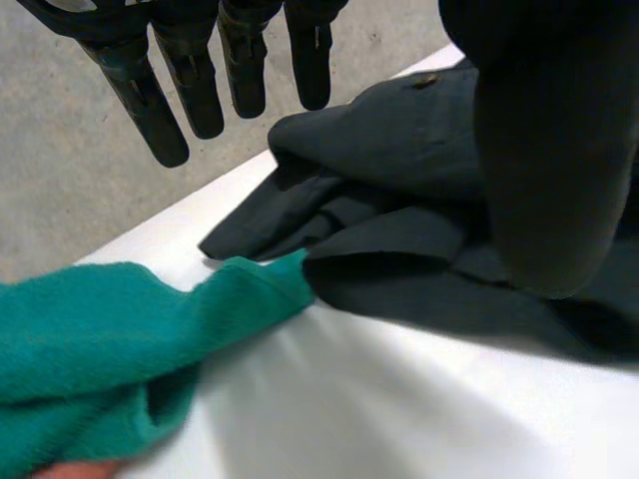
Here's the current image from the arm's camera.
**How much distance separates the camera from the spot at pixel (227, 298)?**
21.8 centimetres

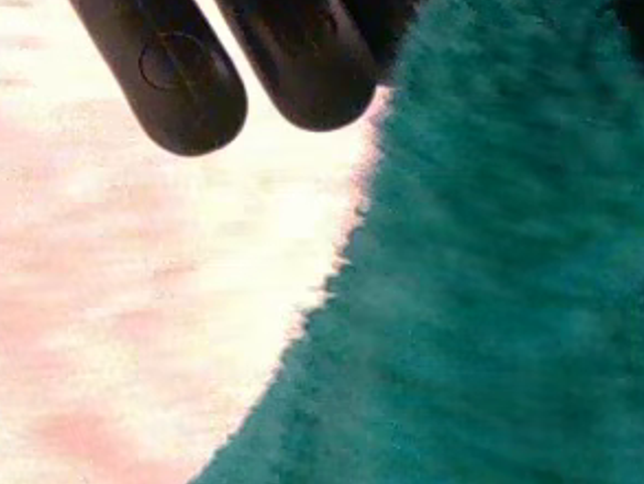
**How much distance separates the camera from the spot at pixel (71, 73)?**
60.3 centimetres

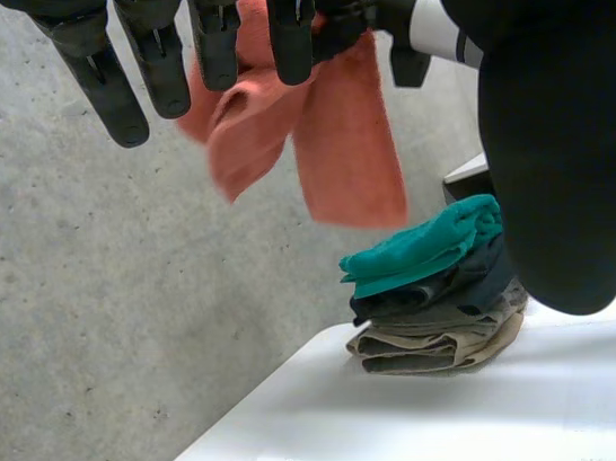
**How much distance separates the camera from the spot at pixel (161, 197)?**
78.9 centimetres

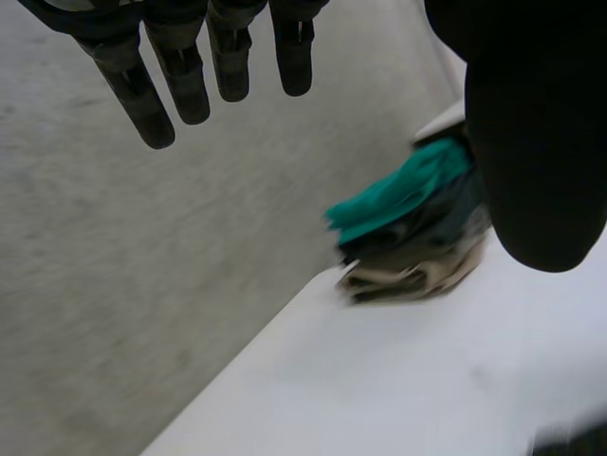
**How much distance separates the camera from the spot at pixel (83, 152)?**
65.2 centimetres

